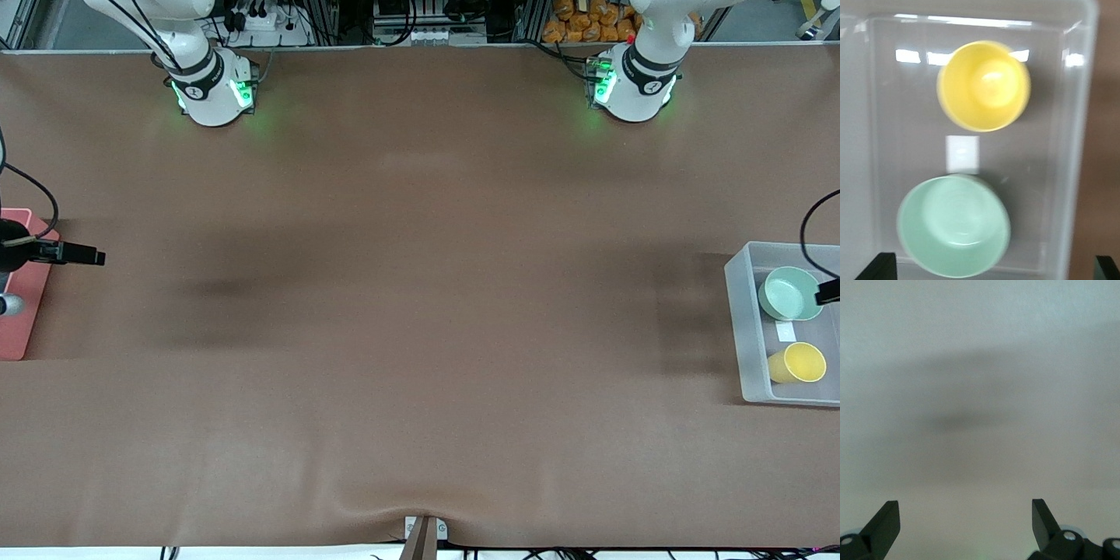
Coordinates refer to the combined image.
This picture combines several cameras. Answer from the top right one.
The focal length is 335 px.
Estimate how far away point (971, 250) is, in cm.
41.1
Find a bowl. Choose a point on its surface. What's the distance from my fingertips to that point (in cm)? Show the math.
Where the fingertips would meet: pixel (996, 273), depth ≈ 16.4 cm
Bowl: pixel (954, 226), depth ≈ 41.1 cm
Forward = object depth - fingertip depth = 41.1 - 16.4 = 24.7 cm
Right of the fingertips ≈ -6.7 cm
Down from the fingertips ≈ 3.4 cm
Straight-line distance = √(forward² + right² + down²) = √(24.7² + (-6.7)² + 3.4²) = 25.8 cm
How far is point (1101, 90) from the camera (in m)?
0.366
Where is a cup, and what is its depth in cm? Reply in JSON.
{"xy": [985, 85], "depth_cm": 36.8}
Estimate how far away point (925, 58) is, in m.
0.370
